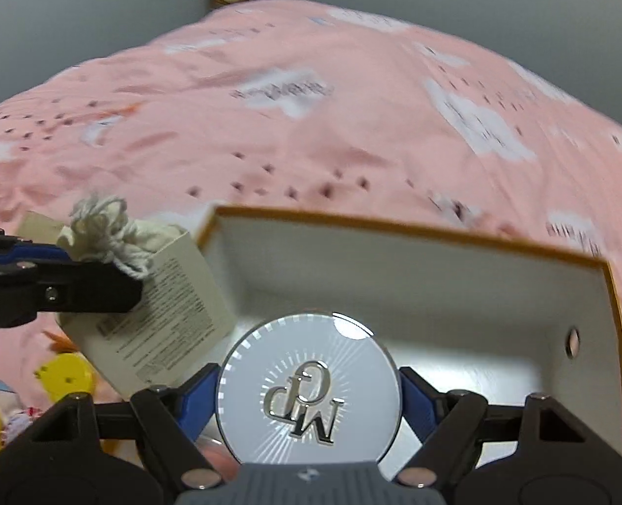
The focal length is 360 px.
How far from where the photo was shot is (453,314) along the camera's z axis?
29.4 centimetres

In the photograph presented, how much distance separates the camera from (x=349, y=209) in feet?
1.181

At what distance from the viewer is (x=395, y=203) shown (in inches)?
14.17

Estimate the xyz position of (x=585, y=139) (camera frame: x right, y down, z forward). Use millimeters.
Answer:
(664, -294, 682)

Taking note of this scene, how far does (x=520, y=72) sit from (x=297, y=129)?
812 millimetres

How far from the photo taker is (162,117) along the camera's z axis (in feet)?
1.625

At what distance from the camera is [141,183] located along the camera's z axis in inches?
14.60

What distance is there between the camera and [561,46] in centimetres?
133.8

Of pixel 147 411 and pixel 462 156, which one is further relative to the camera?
pixel 462 156

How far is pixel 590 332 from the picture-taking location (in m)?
0.206

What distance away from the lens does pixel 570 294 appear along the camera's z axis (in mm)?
232

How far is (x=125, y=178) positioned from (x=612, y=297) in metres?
0.472

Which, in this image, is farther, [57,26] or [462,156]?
[57,26]

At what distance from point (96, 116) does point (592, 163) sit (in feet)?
3.166

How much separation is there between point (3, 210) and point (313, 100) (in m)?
0.465

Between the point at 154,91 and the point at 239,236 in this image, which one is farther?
the point at 154,91

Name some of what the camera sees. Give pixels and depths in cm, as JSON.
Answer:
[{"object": "round white compact", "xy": [308, 392], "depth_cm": 12.4}, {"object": "box", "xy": [413, 233], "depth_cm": 23.9}]

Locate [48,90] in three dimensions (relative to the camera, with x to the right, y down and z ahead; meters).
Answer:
(-0.526, -0.345, 0.553)
